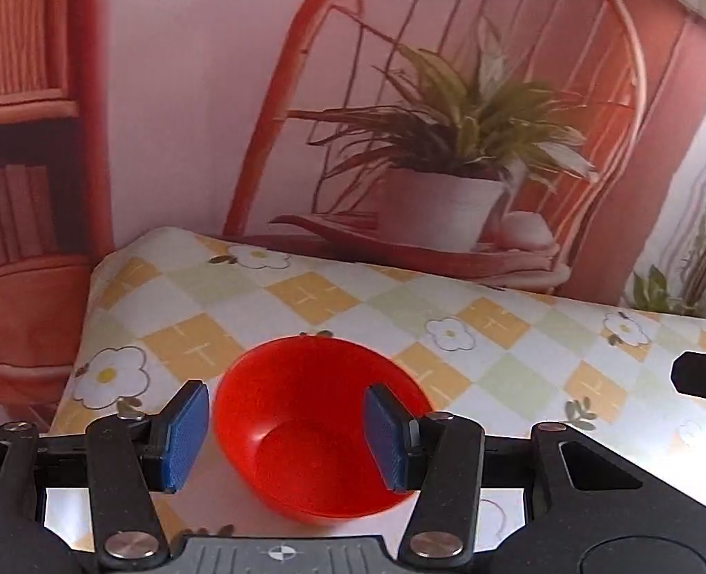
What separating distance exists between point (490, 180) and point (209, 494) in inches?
16.15

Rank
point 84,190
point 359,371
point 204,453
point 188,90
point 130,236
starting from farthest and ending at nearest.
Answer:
point 130,236 > point 84,190 > point 188,90 > point 359,371 > point 204,453

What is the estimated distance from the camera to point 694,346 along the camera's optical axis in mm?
495

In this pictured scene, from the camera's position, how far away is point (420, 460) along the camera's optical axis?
0.10m

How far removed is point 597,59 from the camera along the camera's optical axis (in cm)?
43.7

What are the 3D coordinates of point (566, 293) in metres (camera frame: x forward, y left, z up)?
(0.651, -0.287, -0.011)

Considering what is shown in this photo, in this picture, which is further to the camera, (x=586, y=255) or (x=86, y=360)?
(x=586, y=255)

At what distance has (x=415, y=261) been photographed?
0.55 meters

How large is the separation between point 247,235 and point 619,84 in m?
0.42

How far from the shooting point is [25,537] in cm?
5.2

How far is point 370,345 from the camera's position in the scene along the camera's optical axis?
384 millimetres

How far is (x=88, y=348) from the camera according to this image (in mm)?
337

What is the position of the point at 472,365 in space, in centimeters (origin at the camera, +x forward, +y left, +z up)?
(39.2, -9.3, -6.0)

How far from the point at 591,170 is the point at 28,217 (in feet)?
1.93

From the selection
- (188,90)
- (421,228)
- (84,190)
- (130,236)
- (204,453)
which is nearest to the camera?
(204,453)

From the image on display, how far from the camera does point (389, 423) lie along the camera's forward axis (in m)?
0.12

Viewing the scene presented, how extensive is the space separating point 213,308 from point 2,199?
225 mm

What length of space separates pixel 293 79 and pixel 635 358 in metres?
0.41

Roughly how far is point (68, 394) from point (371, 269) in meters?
0.28

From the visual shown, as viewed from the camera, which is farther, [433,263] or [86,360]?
[433,263]

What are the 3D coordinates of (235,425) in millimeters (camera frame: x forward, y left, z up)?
(257, 60, -72)

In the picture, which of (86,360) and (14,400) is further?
(14,400)

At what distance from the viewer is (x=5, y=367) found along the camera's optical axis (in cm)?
46.9
